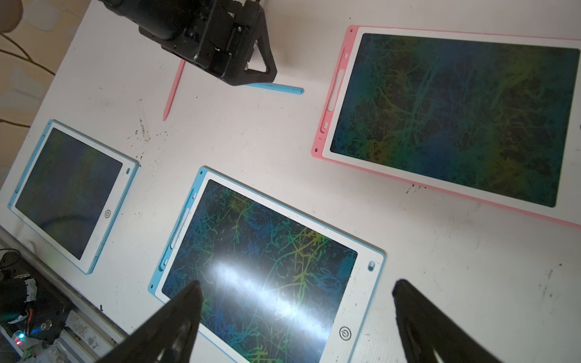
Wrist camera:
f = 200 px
1. Which one, up or down in the camera frame, makes the tool point straight at the blue stylus seen at (297,91)?
up
2. whats the distance gripper tips -> the blue-framed tablet seen at (287,276)
No need to be exact.
0.17 m
3. State the distance between the gripper fingertips and the pink-framed tablet seen at (451,111). No need to be exact.
0.27 m
4. From the fingertips, how far forward (along the gripper axis) is the pink stylus seen at (172,93)? No need to be exact.
0.32 m
5. pointing at the pink stylus seen at (172,93): required horizontal and vertical move
No need to be exact.
0.22 m to the left / 0.05 m up
